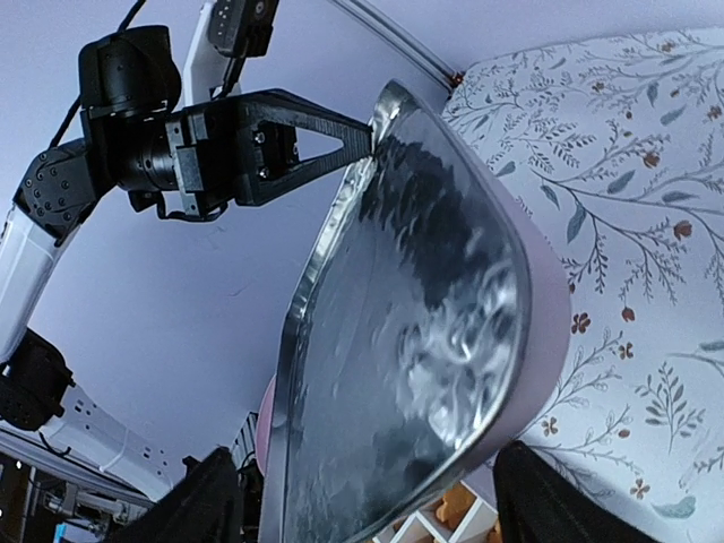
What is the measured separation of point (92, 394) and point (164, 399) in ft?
0.47

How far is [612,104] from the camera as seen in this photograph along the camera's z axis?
11.85 inches

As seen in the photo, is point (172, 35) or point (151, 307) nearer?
point (172, 35)

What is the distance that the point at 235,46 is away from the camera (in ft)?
0.61

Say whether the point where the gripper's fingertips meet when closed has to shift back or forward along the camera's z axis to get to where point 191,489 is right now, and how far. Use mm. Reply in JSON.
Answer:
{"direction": "back", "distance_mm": 24}

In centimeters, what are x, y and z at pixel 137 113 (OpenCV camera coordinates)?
(-16.4, -11.2, 23.0)

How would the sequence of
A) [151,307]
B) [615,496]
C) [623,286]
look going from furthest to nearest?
[151,307], [623,286], [615,496]

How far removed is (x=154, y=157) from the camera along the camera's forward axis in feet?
0.75

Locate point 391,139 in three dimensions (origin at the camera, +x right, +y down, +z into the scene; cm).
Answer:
(1.3, -6.2, 17.7)

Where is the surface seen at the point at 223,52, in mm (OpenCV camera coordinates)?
(-80, -124, 188)

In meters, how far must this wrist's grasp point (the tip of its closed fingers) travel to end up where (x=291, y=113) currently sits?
0.18

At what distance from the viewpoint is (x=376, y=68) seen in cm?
61.3

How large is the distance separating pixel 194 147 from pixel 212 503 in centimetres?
17.3

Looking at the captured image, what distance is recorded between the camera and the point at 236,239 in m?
0.60

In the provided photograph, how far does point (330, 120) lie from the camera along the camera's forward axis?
0.646ft

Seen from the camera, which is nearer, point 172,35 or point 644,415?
point 644,415

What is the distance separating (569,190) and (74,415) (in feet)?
1.85

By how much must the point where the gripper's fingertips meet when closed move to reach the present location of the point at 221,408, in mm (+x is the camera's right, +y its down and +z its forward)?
(-273, 214, 577)

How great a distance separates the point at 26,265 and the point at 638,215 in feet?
1.62

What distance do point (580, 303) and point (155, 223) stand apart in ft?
1.90

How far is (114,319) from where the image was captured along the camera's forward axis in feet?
1.82

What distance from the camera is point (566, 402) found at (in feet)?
0.78

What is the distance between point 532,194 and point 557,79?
0.17 m

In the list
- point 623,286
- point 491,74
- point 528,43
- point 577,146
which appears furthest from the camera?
point 491,74

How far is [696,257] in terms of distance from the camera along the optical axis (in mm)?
192

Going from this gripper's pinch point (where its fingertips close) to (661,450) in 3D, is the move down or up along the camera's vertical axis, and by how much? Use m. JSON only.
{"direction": "down", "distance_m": 0.056}

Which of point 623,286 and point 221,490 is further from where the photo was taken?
point 623,286
